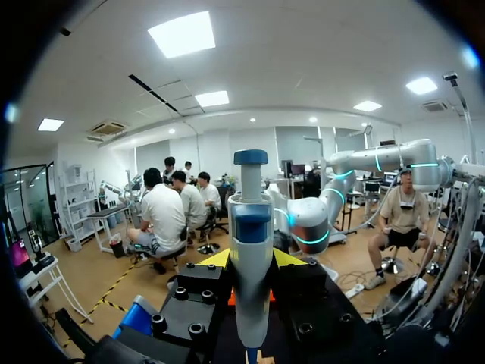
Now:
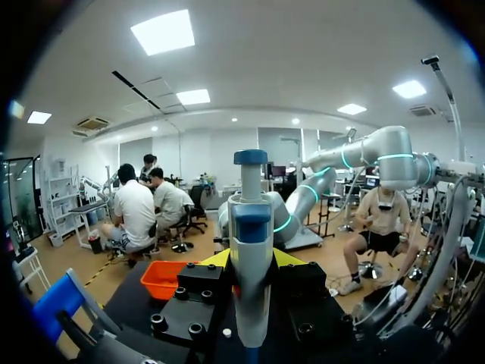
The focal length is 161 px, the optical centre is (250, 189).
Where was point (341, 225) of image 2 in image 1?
[362, 222]
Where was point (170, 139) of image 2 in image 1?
[188, 141]
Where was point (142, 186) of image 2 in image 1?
[171, 190]
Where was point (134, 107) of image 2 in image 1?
[151, 110]
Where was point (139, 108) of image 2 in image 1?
[157, 111]
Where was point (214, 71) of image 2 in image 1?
[234, 73]
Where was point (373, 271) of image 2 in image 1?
[395, 266]
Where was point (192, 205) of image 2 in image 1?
[218, 207]
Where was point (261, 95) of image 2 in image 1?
[280, 95]
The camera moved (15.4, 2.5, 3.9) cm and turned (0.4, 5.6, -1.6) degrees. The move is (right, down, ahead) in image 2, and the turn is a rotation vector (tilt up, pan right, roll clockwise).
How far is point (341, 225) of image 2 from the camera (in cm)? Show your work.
Match in image 1: (362, 222)
Lens distortion: too large to triangulate
Depth by eye ≈ 286.1 cm
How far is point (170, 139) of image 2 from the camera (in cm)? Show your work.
Match in image 1: (188, 141)
Lens distortion: too large to triangulate
Depth by eye ≈ 484.1 cm
